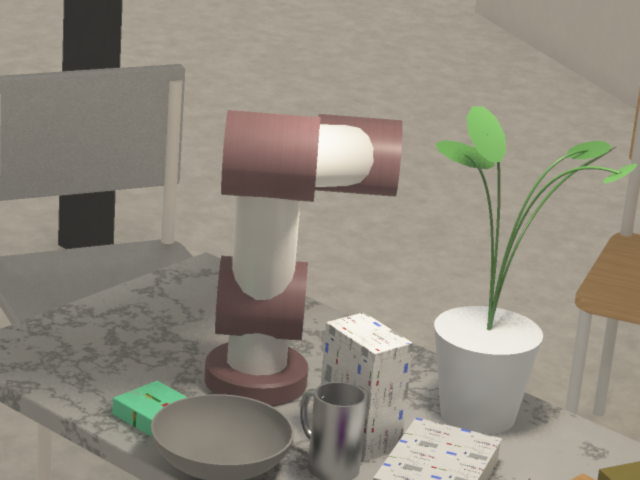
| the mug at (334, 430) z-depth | 2.35m. |
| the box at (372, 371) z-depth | 2.38m. |
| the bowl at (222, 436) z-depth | 2.45m. |
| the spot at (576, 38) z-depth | 6.75m. |
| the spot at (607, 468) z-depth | 2.38m. |
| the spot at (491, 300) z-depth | 2.50m. |
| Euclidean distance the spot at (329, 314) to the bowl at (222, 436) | 0.43m. |
